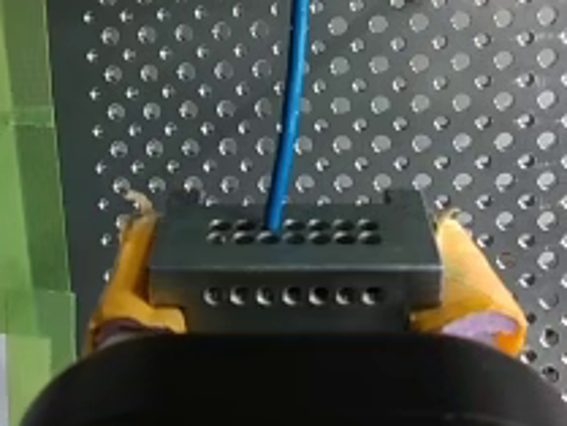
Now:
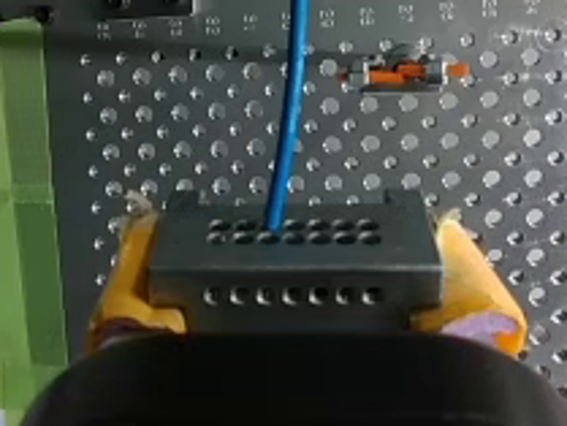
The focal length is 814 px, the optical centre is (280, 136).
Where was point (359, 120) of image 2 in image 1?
[368, 40]
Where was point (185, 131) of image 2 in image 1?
[189, 52]
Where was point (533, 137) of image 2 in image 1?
[546, 57]
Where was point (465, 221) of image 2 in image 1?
[475, 144]
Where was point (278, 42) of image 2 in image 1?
out of view
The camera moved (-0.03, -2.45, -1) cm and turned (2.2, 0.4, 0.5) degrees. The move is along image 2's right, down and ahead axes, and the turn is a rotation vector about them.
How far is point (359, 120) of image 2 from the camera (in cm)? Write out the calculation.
Same point in image 1: (368, 40)
Lens distortion: small
Corrected for the turn = (368, 40) rotated by (-2.2, -0.4, -0.5) degrees = (361, 71)
Parallax in y = 71 - 120 = -49 px
Pixels from centre = 71 - 136 = -65 px
Depth = (focal length * move down - pixels from centre * move ahead) / parallax = (814 * (-2.45) - (-65) * (-1)) / (-49) = (-1994.3 - 65) / (-49) = -2059.3 / (-49) = 42.0 cm
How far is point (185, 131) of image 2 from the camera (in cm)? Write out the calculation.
Same point in image 1: (189, 52)
Lens distortion: small
Corrected for the turn = (189, 52) rotated by (-2.2, -0.4, -0.5) degrees = (183, 84)
Parallax in y = 84 - 131 = -47 px
Pixels from centre = 84 - 136 = -52 px
Depth = (focal length * move down - pixels from centre * move ahead) / parallax = (814 * (-2.45) - (-52) * (-1)) / (-47) = (-1994.3 - 52) / (-47) = -2046.3 / (-47) = 43.5 cm
